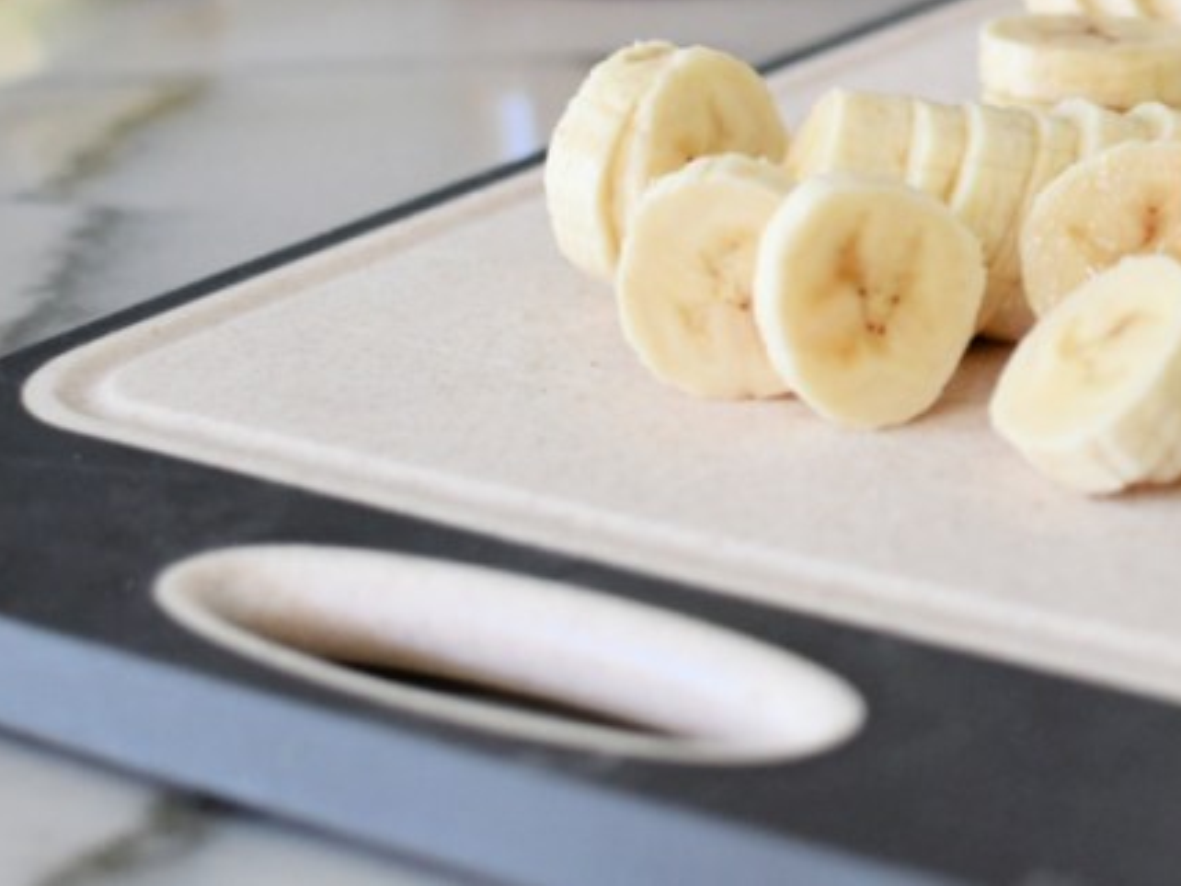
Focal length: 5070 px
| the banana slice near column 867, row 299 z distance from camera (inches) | 27.7 |
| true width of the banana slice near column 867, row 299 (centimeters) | 3.3 |
